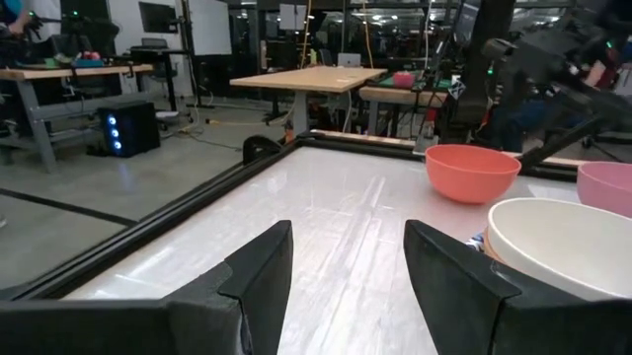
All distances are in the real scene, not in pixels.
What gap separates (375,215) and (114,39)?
3401 mm

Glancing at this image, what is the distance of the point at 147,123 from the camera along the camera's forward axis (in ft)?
8.285

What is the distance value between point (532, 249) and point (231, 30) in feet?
13.040

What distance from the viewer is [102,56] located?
2.697 m

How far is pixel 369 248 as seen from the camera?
394mm

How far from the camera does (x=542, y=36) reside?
1.277ft

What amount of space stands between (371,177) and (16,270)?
4.975ft

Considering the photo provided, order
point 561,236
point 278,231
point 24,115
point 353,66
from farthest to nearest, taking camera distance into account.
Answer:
point 353,66
point 24,115
point 561,236
point 278,231

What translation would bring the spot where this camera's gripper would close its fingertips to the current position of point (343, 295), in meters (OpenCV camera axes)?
(0.014, 0.096, 0.211)

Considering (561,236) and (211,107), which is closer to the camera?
(561,236)

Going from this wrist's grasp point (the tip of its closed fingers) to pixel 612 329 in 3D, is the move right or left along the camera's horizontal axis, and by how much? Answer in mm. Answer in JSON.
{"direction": "right", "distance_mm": 24}

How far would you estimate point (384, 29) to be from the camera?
353.1 centimetres

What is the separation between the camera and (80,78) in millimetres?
2339

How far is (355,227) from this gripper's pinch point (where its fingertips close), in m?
0.338

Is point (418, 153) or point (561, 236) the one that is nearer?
point (561, 236)

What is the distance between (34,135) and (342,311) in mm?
2770

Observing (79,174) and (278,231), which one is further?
(79,174)

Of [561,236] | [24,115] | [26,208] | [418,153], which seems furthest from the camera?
[24,115]

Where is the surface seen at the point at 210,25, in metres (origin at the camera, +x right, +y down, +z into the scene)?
(-1.174, -1.691, 3.453)

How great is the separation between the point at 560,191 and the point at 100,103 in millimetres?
2787

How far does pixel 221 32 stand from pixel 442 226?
148.94 inches

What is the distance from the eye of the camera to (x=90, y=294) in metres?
0.319

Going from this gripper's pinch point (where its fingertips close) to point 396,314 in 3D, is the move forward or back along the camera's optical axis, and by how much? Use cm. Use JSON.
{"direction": "forward", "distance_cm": 18.8}

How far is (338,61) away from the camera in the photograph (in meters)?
3.347

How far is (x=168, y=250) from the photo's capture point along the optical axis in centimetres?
38.8

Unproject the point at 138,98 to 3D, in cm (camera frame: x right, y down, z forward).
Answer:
(-144.7, -66.3, 255.1)

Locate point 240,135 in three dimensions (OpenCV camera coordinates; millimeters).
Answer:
(-743, -426, 3035)
